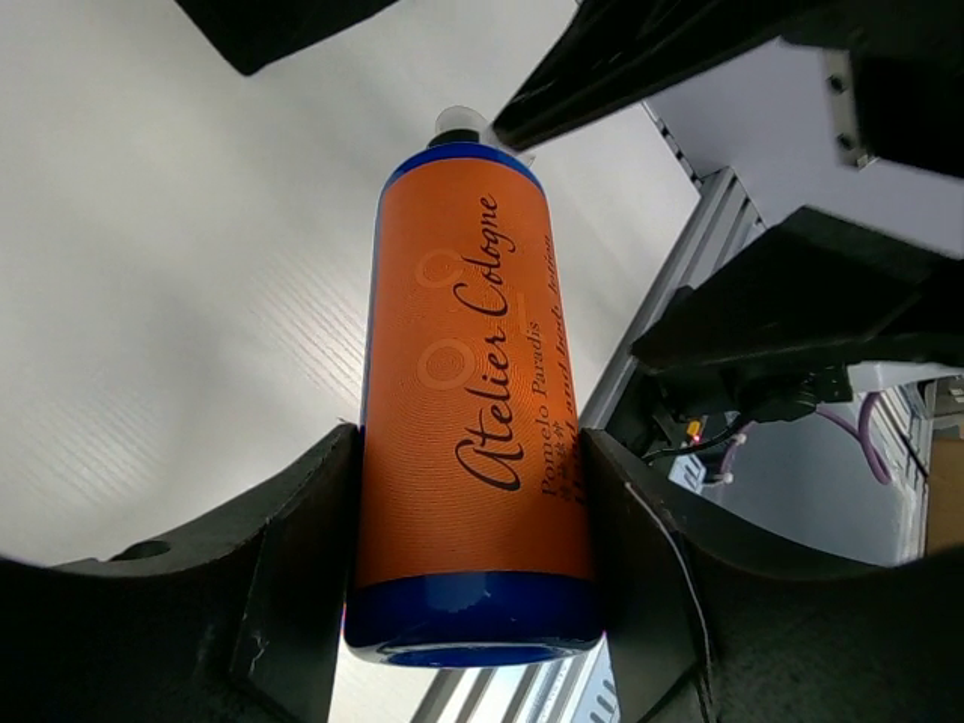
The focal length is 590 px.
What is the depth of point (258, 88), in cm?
32.0
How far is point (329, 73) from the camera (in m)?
0.351
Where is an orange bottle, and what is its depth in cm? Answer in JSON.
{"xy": [473, 568], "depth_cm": 10.5}
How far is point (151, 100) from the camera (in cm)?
28.4
